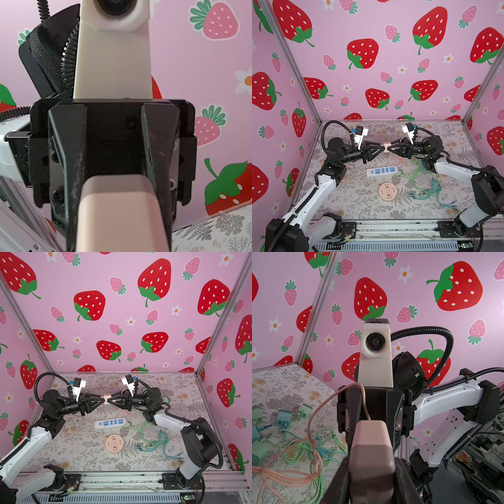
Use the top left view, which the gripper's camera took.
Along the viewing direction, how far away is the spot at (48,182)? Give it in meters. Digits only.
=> 0.189
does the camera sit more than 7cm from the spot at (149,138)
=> yes
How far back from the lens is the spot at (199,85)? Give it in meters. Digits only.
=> 0.636
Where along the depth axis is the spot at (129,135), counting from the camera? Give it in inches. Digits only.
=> 7.1
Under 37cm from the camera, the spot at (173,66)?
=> no
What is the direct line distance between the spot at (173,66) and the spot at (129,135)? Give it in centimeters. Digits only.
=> 47.8
